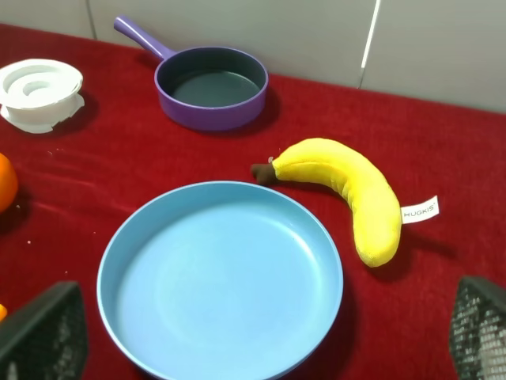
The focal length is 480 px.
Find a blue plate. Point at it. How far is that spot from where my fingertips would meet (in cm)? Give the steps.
Where the fingertips would meet: at (264, 311), depth ≈ 12.0 cm
Blue plate: at (222, 278), depth ≈ 44.4 cm
Forward = object depth − fingertip depth = 44.4 − 12.0 = 32.4 cm
Right of the fingertips ≈ -3.2 cm
Down from the fingertips ≈ 5.0 cm
Total distance = √(forward² + right² + down²) = √(32.4² + (-3.2)² + 5.0²) = 32.9 cm
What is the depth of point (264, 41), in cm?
67.0
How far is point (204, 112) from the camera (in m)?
0.566
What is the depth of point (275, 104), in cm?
63.8
